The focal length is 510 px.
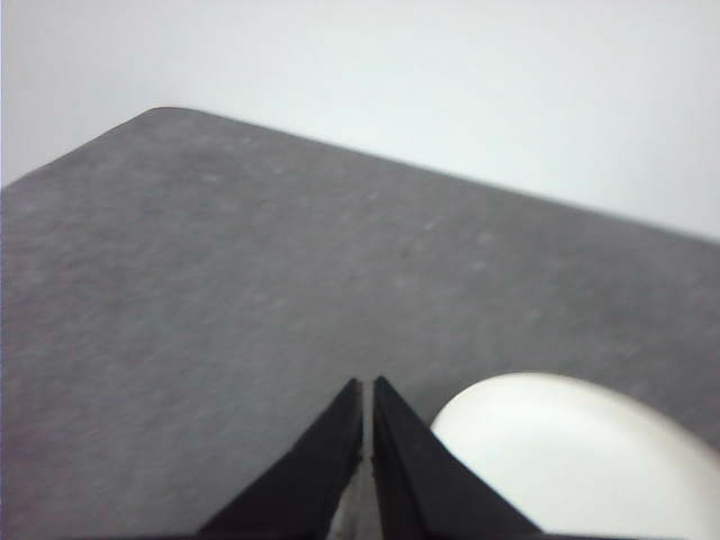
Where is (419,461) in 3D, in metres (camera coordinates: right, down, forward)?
(0.008, 0.031, 0.084)

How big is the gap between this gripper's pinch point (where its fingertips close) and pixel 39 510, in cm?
18.2

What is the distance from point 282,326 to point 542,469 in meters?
0.190

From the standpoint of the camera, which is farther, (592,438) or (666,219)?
(666,219)

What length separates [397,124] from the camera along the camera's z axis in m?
0.712

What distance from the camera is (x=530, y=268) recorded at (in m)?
0.542

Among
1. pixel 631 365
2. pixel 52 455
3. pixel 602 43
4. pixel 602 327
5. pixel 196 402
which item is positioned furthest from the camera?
pixel 602 43

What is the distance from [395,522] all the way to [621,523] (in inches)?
10.08

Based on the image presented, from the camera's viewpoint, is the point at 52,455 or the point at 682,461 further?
the point at 682,461

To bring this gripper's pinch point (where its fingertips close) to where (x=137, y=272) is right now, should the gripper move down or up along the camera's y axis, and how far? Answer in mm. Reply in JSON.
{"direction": "up", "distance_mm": 28}

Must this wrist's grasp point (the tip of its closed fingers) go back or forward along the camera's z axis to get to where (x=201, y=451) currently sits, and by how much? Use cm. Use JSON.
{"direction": "forward", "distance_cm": 13.6}

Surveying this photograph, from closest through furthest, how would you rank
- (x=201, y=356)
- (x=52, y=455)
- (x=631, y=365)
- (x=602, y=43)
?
(x=52, y=455) → (x=201, y=356) → (x=631, y=365) → (x=602, y=43)

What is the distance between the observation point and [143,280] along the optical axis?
365 mm

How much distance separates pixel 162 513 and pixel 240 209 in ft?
1.036

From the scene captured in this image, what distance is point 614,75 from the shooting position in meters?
0.664

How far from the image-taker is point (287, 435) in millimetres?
280

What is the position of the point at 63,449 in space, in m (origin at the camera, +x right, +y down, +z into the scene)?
(-0.144, 0.084, 0.241)

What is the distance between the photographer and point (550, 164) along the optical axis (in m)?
0.733

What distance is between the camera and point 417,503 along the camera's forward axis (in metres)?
0.072

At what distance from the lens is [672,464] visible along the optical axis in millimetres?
322

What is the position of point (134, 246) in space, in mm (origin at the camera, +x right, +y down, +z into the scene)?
(-182, -18, 398)

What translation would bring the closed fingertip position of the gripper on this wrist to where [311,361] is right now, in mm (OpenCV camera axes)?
(-39, 30, 212)

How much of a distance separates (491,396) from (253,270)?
0.207 m

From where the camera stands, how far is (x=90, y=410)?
0.263 metres

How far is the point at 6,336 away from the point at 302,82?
505mm

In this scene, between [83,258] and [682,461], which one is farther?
[83,258]

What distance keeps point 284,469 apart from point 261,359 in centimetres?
25.1
